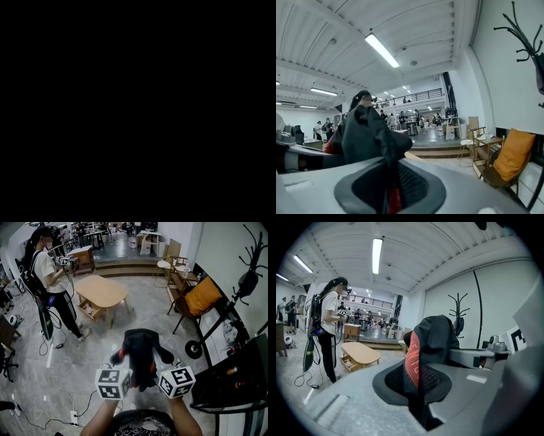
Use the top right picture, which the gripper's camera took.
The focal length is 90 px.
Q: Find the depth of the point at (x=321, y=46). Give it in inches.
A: About 44.3 inches
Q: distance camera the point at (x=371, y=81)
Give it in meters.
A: About 3.192 meters
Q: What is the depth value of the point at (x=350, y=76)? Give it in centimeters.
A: About 254.6 centimeters
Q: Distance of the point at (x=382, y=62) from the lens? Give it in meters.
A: About 2.350 meters
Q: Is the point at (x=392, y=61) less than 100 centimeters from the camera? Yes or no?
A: No
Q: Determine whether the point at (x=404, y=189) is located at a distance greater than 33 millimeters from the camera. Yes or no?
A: Yes
